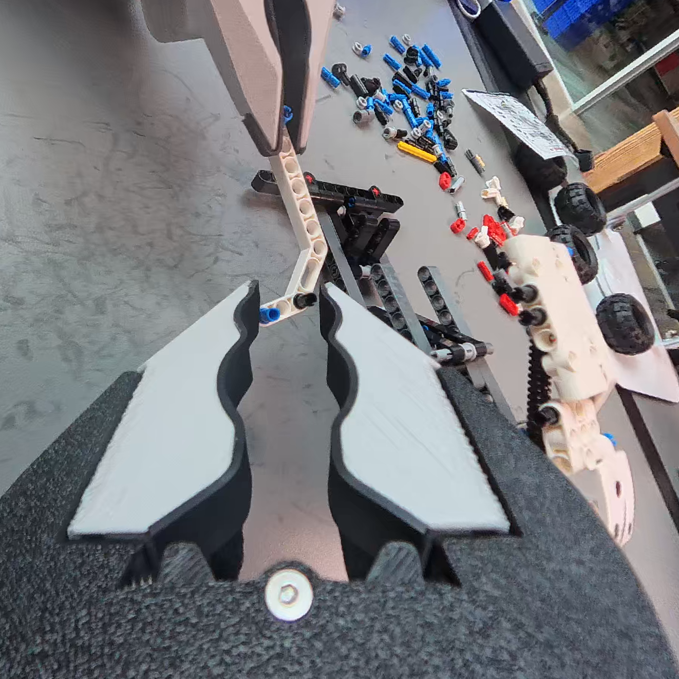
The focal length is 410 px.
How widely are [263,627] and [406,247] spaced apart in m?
0.242

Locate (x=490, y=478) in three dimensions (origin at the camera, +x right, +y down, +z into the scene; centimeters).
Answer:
(2.5, 2.4, 7.5)

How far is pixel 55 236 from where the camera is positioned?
0.446 ft

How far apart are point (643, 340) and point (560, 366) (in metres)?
0.309

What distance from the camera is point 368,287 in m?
0.231

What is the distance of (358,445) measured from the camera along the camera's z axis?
0.256ft

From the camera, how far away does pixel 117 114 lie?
16.7 centimetres

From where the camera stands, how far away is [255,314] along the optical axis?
0.127 metres

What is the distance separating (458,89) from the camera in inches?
16.00

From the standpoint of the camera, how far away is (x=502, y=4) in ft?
1.660

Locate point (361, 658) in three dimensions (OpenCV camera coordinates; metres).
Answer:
(0.002, 0.036, 0.048)

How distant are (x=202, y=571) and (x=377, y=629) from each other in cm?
2.4

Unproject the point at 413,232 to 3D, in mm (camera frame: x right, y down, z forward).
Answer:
(47, -71, 278)

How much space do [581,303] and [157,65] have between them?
0.214m

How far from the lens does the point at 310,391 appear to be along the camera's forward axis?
0.606 ft

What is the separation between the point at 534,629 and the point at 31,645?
0.198 ft

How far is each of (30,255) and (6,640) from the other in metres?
0.123

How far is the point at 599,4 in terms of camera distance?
3928 millimetres
